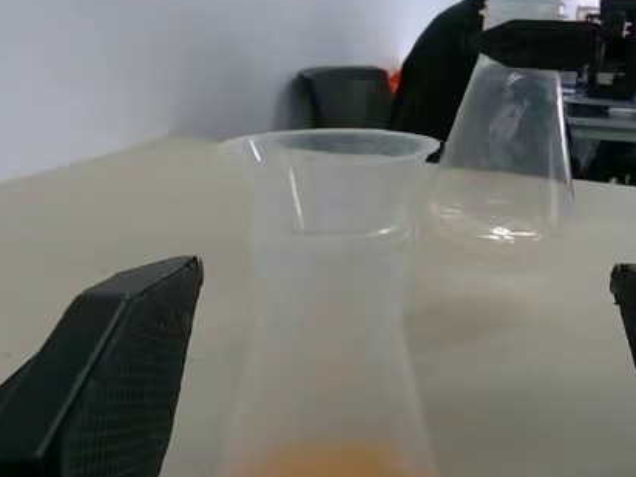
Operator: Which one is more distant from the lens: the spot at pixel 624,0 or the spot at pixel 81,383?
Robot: spot at pixel 624,0
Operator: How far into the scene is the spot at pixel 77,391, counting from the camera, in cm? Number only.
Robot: 6.2
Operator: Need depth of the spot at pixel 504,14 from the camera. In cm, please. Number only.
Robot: 32.0
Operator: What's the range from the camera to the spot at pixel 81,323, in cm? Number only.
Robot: 7.2
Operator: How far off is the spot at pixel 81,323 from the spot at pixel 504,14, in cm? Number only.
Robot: 30.8
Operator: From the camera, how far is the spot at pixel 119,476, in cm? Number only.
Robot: 7.0
